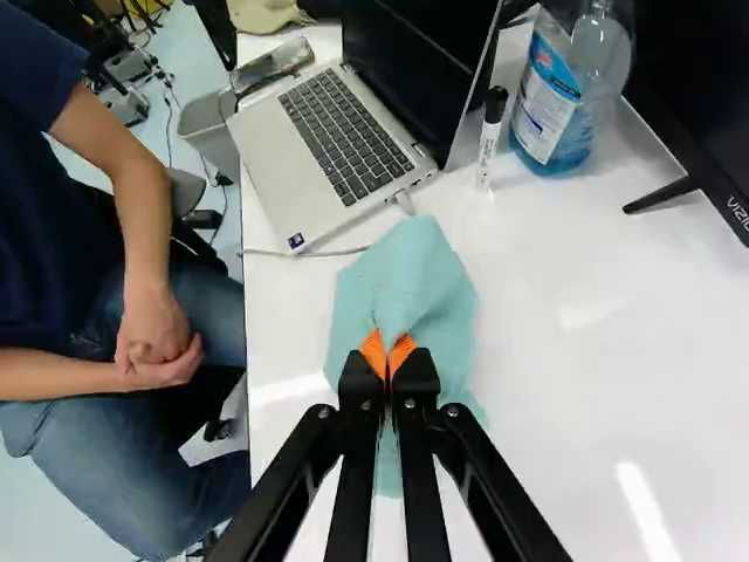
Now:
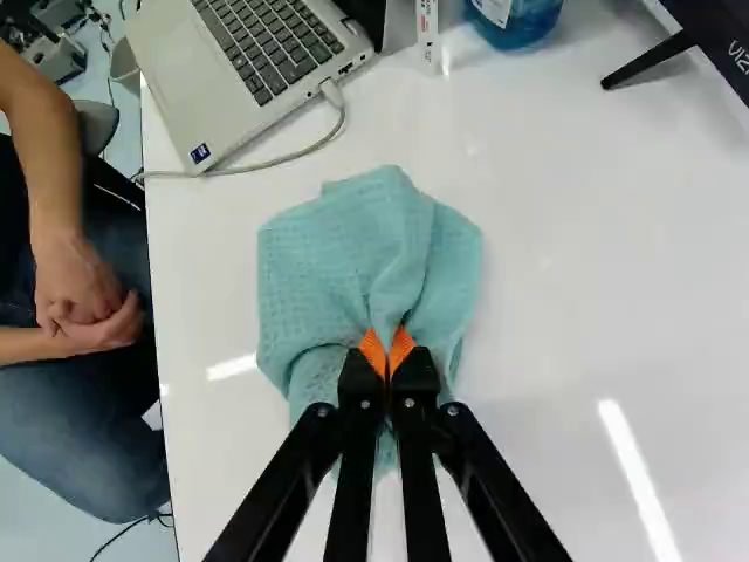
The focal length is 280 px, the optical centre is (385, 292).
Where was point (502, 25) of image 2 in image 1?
[543, 162]
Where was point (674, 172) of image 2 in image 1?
[686, 287]
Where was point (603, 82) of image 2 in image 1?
[624, 208]
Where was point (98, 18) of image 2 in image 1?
[163, 76]
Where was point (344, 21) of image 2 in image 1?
[414, 145]
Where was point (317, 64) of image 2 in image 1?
[393, 178]
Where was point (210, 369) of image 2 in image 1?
hidden
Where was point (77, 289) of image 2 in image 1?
[156, 333]
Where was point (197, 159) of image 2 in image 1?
[293, 245]
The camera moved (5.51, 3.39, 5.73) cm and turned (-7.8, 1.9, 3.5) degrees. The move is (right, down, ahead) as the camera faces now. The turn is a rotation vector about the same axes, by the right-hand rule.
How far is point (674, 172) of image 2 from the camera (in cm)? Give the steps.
Match in image 1: (686, 287)
Lens distortion: too large to triangulate
Depth by eye ~ 20.9 cm
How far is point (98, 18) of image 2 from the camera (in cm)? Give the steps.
Match in image 1: (163, 76)
Lens distortion: too large to triangulate
Depth by eye ~ 180.9 cm
